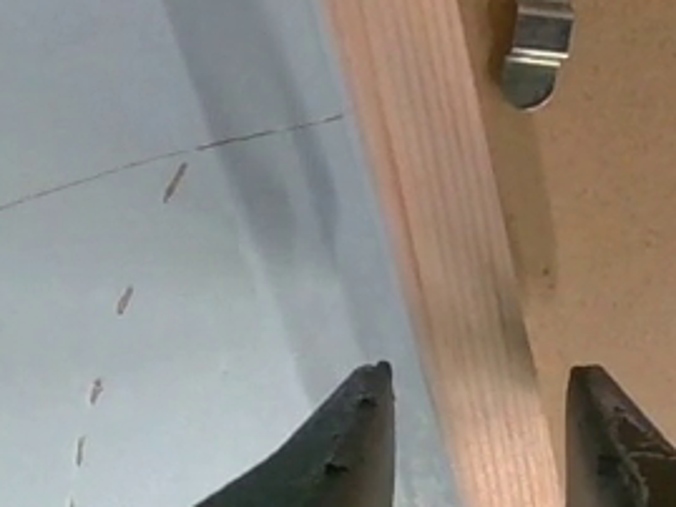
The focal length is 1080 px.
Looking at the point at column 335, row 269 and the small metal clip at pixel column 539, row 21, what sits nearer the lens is the small metal clip at pixel column 539, row 21.
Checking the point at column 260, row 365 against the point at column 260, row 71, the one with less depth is the point at column 260, row 71.
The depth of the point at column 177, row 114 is 14.6 cm.
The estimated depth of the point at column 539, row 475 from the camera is 16.5 cm.
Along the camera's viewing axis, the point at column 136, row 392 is 16.6 cm out.
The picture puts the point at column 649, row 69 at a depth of 14.7 cm.
